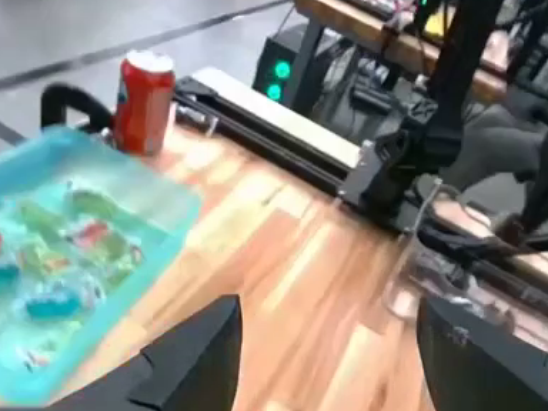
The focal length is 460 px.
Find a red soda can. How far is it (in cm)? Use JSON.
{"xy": [149, 76], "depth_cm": 54.4}
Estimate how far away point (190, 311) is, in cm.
46.7
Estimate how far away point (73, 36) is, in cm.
259.4
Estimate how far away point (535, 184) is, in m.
0.419
